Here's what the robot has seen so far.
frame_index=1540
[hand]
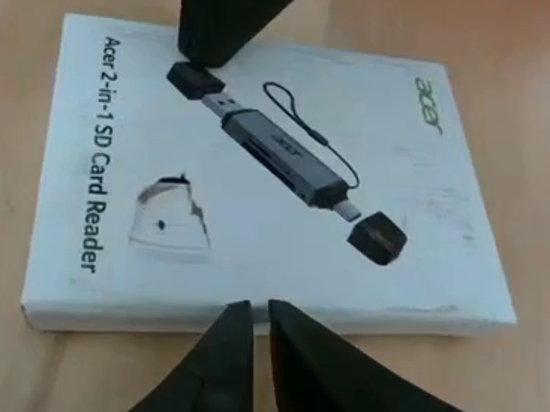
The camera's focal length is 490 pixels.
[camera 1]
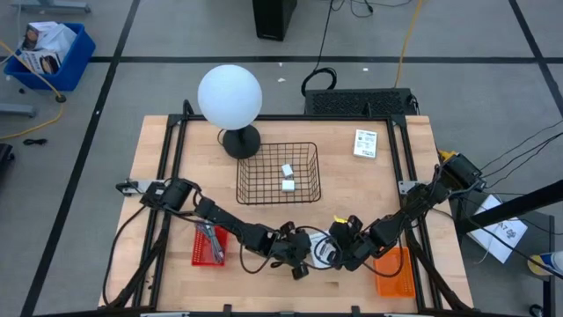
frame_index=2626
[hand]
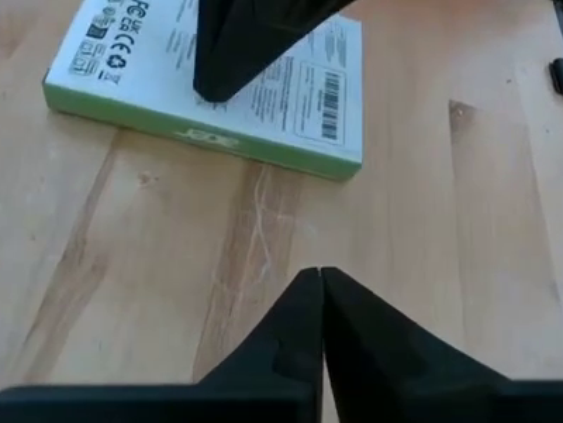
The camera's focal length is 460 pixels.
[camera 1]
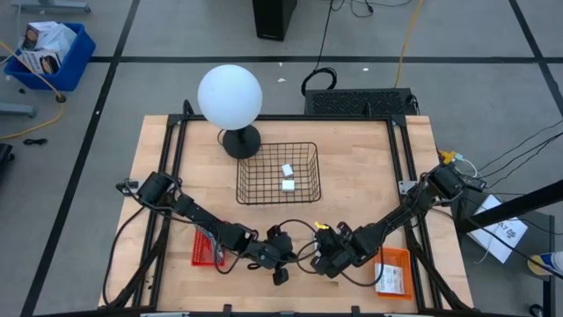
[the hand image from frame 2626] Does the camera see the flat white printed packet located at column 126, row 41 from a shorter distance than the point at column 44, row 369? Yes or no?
No.
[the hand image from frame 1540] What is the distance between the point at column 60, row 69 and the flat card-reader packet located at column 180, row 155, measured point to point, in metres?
I'd say 0.039 meters.
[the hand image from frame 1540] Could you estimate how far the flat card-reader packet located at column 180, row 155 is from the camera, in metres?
It's about 0.116 meters away.
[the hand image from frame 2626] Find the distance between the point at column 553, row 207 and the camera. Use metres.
Roughly 0.215 meters.
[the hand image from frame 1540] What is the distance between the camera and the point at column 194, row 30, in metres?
About 0.129 meters.
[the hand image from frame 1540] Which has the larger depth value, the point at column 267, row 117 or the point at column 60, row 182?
The point at column 267, row 117 is deeper.
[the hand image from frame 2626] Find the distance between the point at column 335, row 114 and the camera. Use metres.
Somewhere near 0.180 meters.
